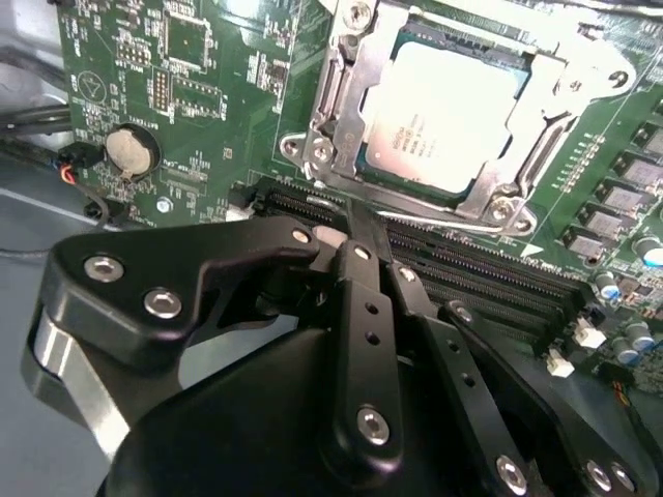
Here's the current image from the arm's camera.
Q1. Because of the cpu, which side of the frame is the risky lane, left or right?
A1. Right.

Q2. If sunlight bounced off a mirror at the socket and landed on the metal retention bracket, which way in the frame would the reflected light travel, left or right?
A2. Right.

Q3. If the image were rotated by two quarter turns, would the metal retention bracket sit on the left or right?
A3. Left.

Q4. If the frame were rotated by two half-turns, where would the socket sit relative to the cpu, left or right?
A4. Left.

